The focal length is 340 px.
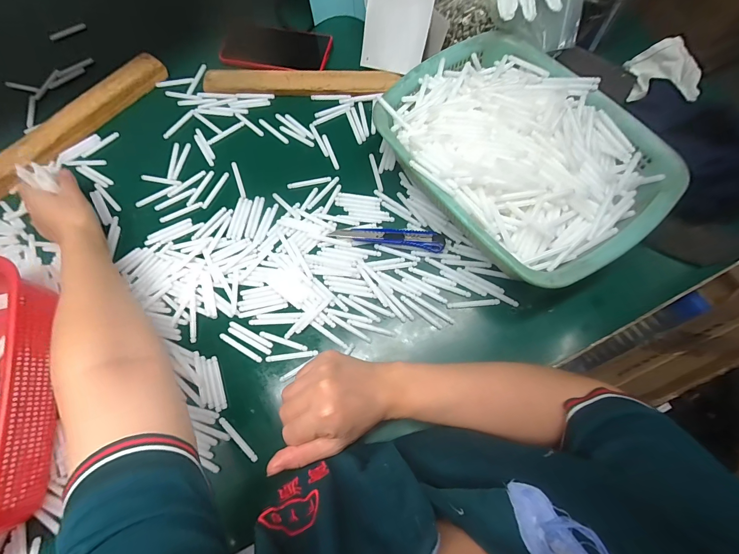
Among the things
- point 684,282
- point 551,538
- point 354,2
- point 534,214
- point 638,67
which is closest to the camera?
point 551,538

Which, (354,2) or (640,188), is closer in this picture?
(640,188)

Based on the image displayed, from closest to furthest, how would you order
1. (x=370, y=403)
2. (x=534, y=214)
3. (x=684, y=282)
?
1. (x=370, y=403)
2. (x=534, y=214)
3. (x=684, y=282)

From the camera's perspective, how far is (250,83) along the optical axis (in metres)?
0.496

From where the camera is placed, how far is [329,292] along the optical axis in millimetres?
403

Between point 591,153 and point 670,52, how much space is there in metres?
0.215

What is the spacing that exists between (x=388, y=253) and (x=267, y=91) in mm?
309

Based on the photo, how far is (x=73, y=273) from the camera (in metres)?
0.332

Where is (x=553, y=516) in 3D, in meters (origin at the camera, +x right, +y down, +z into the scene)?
(0.093, 0.120, 0.169)

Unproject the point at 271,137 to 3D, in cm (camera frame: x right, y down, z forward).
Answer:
(-13.9, -19.9, 47.9)

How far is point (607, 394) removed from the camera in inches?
11.24

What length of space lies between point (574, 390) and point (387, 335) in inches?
7.35

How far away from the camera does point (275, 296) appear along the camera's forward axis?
404 mm

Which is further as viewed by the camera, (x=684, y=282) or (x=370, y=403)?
(x=684, y=282)

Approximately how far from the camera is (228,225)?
43.7 centimetres

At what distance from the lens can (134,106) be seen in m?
0.502

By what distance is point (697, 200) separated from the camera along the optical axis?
0.357m

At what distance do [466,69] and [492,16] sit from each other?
0.314ft

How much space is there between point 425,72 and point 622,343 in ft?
1.905

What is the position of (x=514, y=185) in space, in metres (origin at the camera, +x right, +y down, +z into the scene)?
(0.149, -0.094, 0.346)

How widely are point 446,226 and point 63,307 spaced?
39.6 centimetres

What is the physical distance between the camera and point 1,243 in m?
0.449

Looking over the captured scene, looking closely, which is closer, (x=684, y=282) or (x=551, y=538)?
(x=551, y=538)
